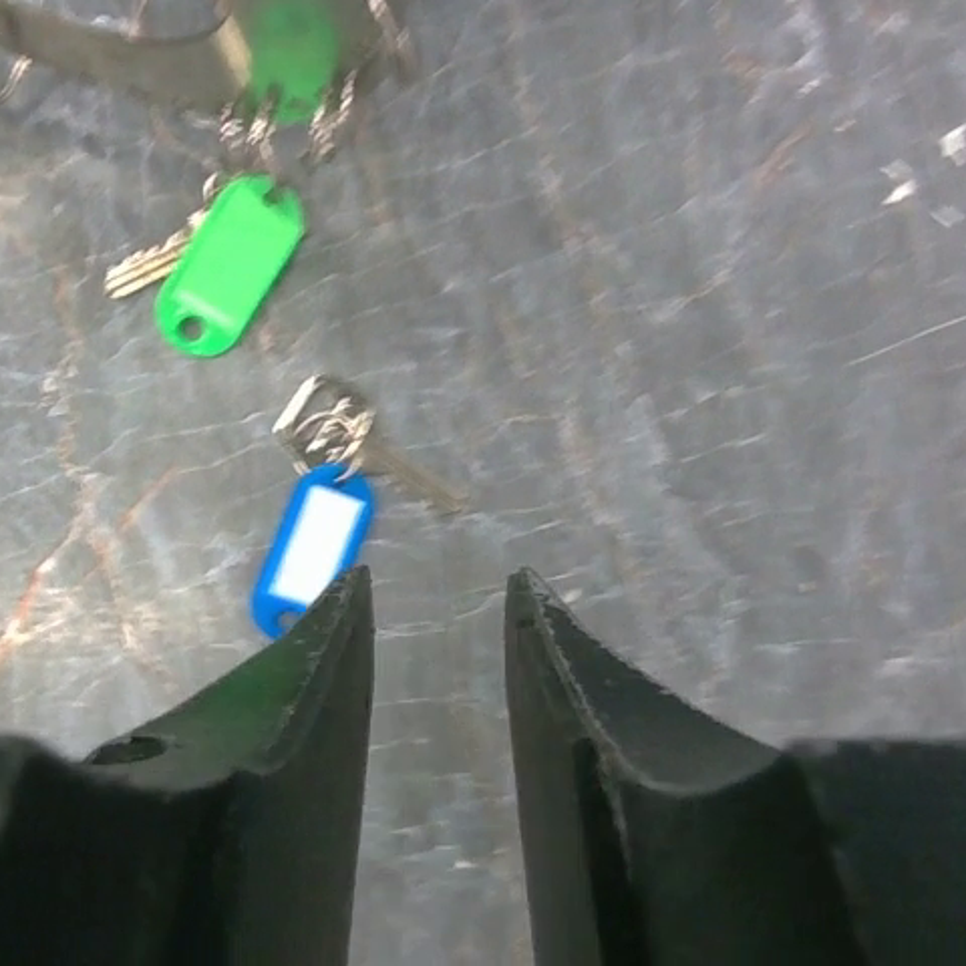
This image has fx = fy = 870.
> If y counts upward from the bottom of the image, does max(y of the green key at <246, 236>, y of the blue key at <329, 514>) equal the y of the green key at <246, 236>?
yes
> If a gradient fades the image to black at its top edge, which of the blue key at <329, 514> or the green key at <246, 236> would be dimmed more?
the green key
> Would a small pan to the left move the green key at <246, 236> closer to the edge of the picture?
no
